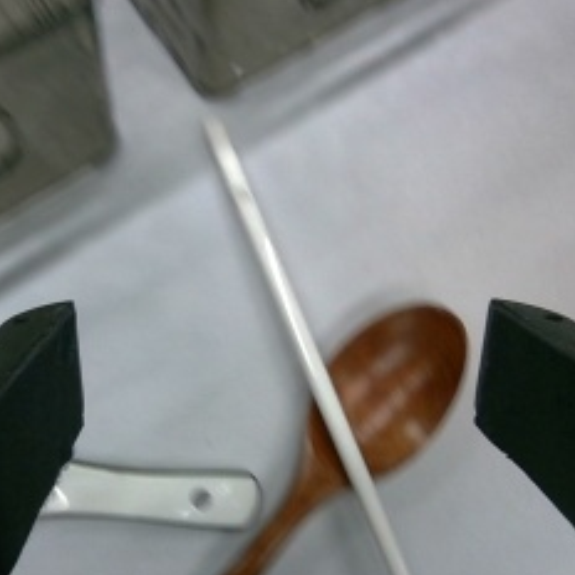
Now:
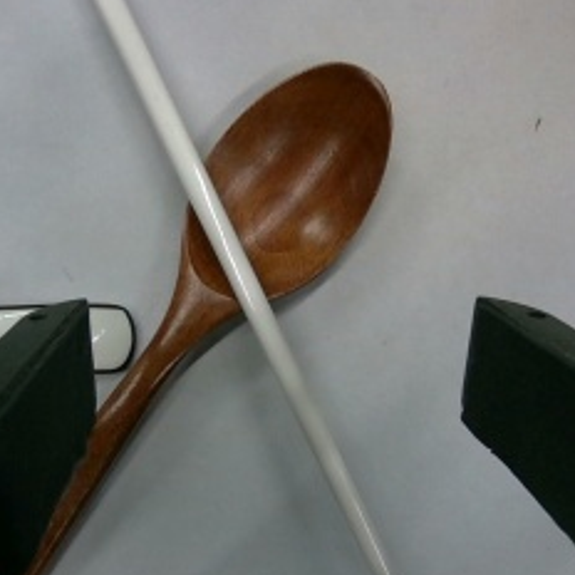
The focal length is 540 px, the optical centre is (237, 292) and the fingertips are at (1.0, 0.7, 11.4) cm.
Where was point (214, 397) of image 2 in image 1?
[318, 556]
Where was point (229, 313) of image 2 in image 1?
[337, 485]
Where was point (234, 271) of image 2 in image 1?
[342, 443]
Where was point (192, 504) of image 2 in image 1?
out of view
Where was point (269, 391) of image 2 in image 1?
[361, 550]
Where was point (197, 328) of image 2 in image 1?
[310, 497]
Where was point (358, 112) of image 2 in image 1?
[443, 342]
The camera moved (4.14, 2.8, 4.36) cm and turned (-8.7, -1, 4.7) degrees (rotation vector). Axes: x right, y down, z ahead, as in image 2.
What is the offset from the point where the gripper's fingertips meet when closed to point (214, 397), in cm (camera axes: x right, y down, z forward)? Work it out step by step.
Match in image 1: (318, 556)
Lens distortion: small
Corrected for the turn = (318, 556) rotated by (8.7, 1, -4.7) degrees = (340, 454)
Parallax in x = 340 - 214 = 126 px
Pixels from centre = 340 - 237 = 103 px
Depth = (focal length * move right - pixels from centre * move ahead) / parallax = (540 * 4.14 - 103 * 4.36) / 126 = (2235.6 - 449.08) / 126 = 1786.52 / 126 = 14.2 cm
Right of the camera = (x - centre x) * depth / focal length = (214 - 237) * 14.2 / 540 = -0.6 cm
Down from the camera = (y - centre y) * depth / focal length = (397 - 292) * 14.2 / 540 = 2.8 cm
Offset = (right, down, depth) - fingertips = (-0.6, 2.8, 14.2) - (1.0, 0.7, 11.4) = (-1.6, 2.1, 2.8) cm
Between the fingers? no
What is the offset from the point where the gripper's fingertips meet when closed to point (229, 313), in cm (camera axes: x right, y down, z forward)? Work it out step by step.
Match in image 1: (337, 485)
Lens distortion: small
Corrected for the turn = (337, 485) rotated by (8.7, 1, -4.7) degrees = (354, 388)
Parallax in x = 354 - 229 = 125 px
Pixels from centre = 354 - 237 = 117 px
Depth = (focal length * move right - pixels from centre * move ahead) / parallax = (540 * 4.14 - 117 * 4.36) / 125 = (2235.6 - 510.12) / 125 = 1725.48 / 125 = 13.8 cm
Right of the camera = (x - centre x) * depth / focal length = (229 - 237) * 13.8 / 540 = -0.2 cm
Down from the camera = (y - centre y) * depth / focal length = (313 - 292) * 13.8 / 540 = 0.5 cm
Offset = (right, down, depth) - fingertips = (-0.2, 0.5, 13.8) - (1.0, 0.7, 11.4) = (-1.2, -0.2, 2.4) cm
Between the fingers? no
